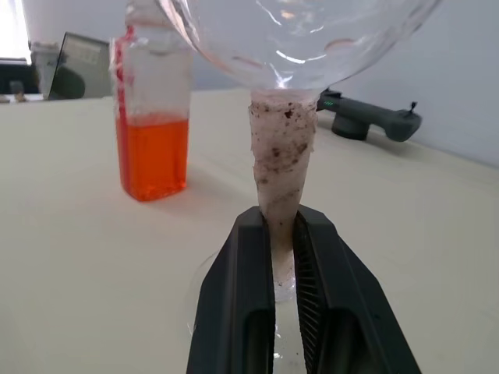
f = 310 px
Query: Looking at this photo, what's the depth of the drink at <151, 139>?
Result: 26.2 cm
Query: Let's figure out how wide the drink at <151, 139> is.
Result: 6.0 cm
